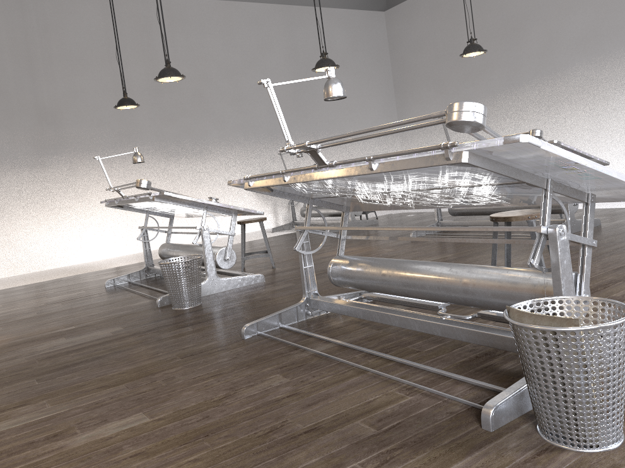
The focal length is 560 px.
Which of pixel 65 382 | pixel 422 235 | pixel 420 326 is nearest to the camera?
pixel 420 326

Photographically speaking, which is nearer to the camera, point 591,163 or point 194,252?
point 591,163

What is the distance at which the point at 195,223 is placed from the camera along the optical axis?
997 centimetres

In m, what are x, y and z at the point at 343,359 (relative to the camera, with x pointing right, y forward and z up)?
(0.14, 2.59, -0.58)

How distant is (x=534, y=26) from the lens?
944 cm

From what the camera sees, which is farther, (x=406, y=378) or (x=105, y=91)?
(x=105, y=91)

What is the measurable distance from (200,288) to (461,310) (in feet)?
6.82

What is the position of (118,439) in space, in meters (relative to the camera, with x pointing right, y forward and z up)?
(-0.72, 2.11, -0.76)

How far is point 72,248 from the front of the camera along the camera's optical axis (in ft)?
29.0

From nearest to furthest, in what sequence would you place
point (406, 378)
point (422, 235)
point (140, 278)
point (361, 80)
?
point (406, 378) → point (140, 278) → point (422, 235) → point (361, 80)

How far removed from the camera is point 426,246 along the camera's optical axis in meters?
5.80

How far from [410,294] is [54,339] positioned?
8.27 ft

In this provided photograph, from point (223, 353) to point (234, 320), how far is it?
0.70 m

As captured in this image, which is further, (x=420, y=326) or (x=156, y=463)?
(x=420, y=326)

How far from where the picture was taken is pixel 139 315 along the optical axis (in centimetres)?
427

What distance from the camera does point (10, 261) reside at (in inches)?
330

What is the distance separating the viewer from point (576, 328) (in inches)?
59.4

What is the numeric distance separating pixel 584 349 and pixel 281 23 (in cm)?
1047

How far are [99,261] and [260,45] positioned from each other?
505cm

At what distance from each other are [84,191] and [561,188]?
8.24 m

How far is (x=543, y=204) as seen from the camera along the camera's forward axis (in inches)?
81.1

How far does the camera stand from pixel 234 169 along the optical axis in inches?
408

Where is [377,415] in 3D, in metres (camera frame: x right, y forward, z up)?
(0.23, 2.01, -0.64)
